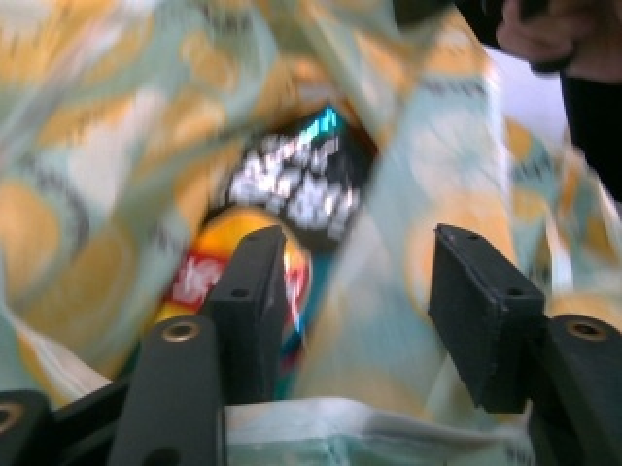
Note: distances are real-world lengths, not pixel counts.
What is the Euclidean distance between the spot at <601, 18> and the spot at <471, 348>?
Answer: Approximately 9.5 inches.
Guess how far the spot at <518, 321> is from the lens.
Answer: The spot at <518, 321> sits about 2.7 inches away.
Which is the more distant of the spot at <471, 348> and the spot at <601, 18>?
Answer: The spot at <601, 18> is deeper.
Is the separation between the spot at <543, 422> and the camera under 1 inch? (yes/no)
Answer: no
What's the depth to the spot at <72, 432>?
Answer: 2.4 inches from the camera.
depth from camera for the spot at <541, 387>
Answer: The spot at <541, 387> sits about 2.6 inches away.
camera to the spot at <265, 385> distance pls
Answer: 3.1 inches.
